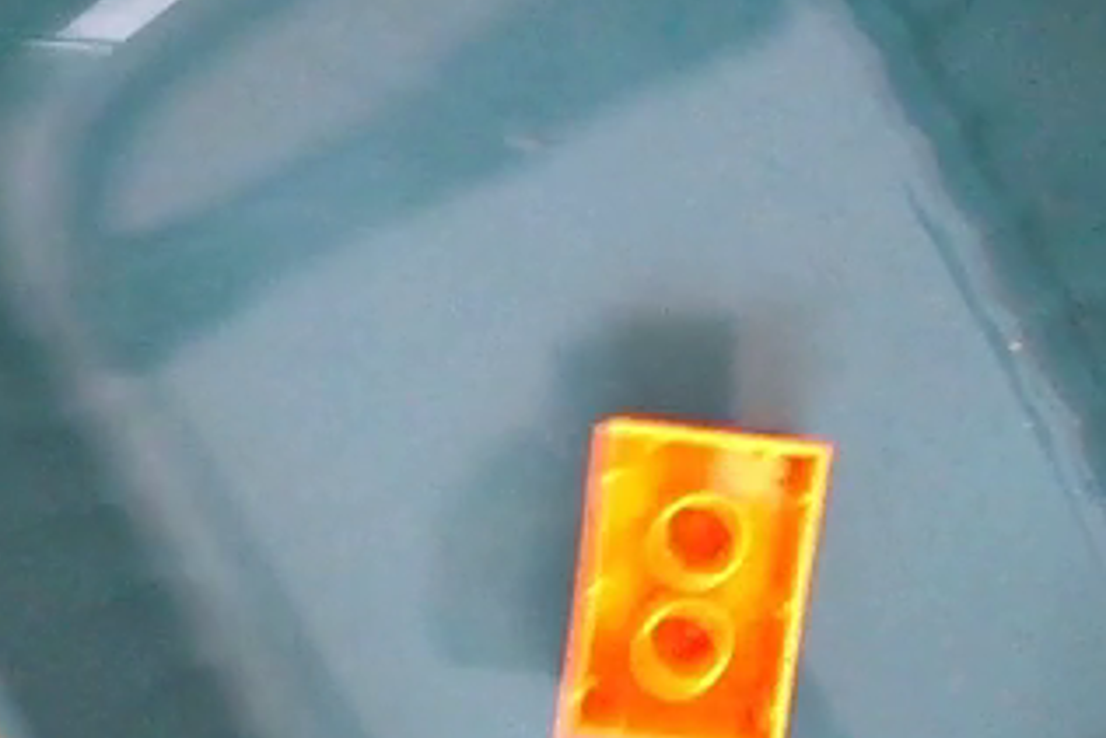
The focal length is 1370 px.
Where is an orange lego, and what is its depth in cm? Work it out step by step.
Location: (694, 596)
Opposite edges: (575, 580), (807, 613)
Size in pixels = √((807 - 575)² + (613 - 580)²) = 234 px
Real size ≈ 3.3 cm
Distance from the camera = focal length × real size / size in pixels = 1370 × 3.3 / 234 = 19.3 cm
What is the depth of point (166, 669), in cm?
21.8
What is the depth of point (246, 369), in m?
0.230
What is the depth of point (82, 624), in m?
0.203
